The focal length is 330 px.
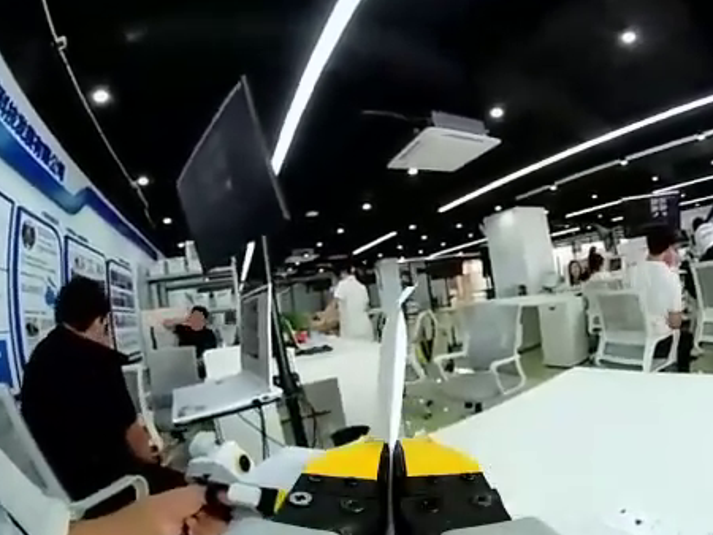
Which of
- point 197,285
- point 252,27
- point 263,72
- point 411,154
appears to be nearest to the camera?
point 252,27

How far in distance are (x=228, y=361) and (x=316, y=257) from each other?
3.52m

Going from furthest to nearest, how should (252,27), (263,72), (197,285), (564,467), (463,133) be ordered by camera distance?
(197,285), (463,133), (263,72), (252,27), (564,467)

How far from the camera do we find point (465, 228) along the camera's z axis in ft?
17.37

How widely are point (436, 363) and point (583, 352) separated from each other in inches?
74.95

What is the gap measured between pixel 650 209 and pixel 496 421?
2523 mm

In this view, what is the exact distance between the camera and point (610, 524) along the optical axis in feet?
0.72

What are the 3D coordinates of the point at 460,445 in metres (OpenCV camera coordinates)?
(0.205, 0.361, 0.583)

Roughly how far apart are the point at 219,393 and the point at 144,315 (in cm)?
418.4

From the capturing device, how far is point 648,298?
4.918ft

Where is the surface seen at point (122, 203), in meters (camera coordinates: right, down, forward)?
(-2.968, -0.854, 3.411)

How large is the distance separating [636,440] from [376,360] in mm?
1785

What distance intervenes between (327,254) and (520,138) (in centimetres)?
330.0

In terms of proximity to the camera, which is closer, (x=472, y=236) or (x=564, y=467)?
(x=564, y=467)

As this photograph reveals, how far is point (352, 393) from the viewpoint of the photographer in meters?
1.99

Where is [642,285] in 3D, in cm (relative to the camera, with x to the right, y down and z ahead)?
(183.8, 8.2, 157.2)

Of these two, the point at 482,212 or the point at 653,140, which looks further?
the point at 482,212

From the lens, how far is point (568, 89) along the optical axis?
254.3 cm

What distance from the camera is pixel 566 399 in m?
0.66

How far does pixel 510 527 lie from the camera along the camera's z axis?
5.3 centimetres

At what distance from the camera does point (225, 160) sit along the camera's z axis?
2.518 feet

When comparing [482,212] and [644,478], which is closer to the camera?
[644,478]

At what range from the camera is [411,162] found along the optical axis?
11.633 ft
